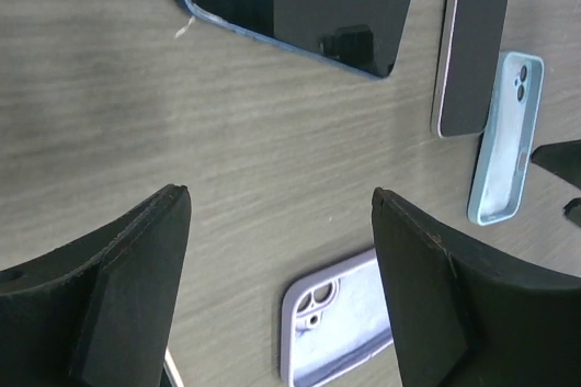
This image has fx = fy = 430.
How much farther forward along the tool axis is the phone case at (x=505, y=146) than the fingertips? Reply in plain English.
The fingertips would come level with the phone case at (x=505, y=146) after a forward move of 163 mm.
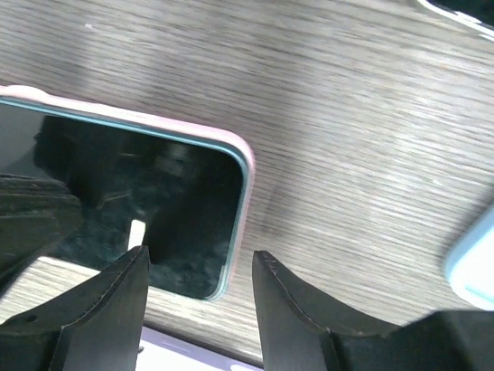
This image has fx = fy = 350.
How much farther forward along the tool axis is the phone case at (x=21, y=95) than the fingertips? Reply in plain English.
The fingertips would come level with the phone case at (x=21, y=95) after a forward move of 44 mm.
